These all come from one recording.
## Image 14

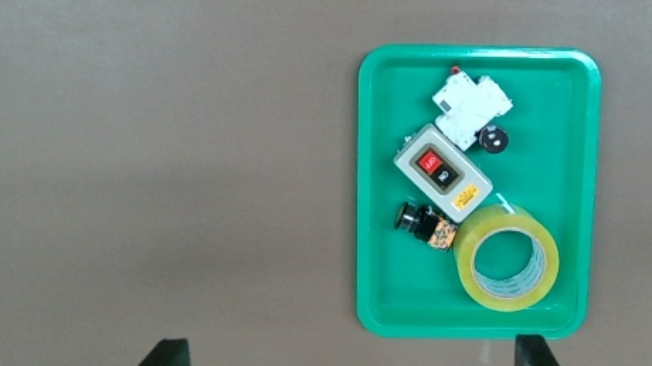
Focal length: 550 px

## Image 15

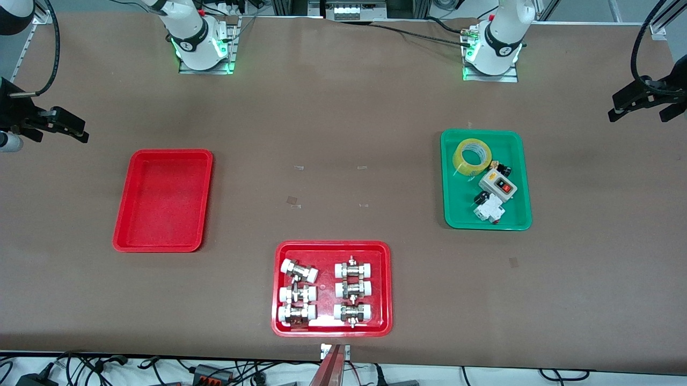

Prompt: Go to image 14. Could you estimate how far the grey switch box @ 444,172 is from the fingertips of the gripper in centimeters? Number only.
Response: 42.3

